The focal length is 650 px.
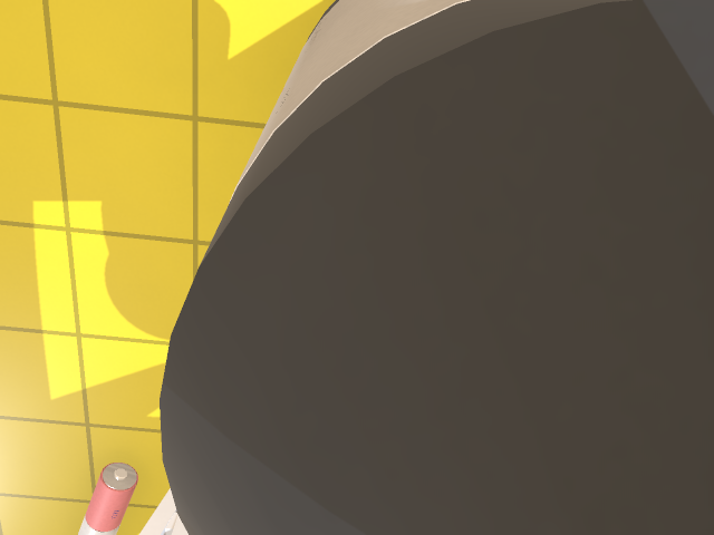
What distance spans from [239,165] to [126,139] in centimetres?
2.5

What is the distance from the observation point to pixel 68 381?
0.582 ft

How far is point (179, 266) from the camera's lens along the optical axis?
161mm

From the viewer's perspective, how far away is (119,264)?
161 millimetres

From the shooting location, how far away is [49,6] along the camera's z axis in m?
0.134

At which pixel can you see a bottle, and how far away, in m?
(462, 282), 0.030 m

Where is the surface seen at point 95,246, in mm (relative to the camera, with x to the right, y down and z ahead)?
(-64, -5, 159)

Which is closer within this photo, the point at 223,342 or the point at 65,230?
the point at 223,342

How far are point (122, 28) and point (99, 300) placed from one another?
6.7cm

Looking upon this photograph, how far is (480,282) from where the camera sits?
0.030 metres

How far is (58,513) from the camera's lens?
200 mm

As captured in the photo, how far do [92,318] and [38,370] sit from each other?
24 millimetres

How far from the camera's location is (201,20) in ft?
0.442

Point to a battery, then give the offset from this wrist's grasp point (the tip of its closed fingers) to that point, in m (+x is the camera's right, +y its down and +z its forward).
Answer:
[109, 499], offset (-0.057, 0.026, 0.056)

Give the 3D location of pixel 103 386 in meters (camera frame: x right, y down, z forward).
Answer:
(-0.069, 0.032, 0.178)

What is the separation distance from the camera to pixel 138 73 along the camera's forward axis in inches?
5.50

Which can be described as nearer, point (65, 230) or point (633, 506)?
point (633, 506)
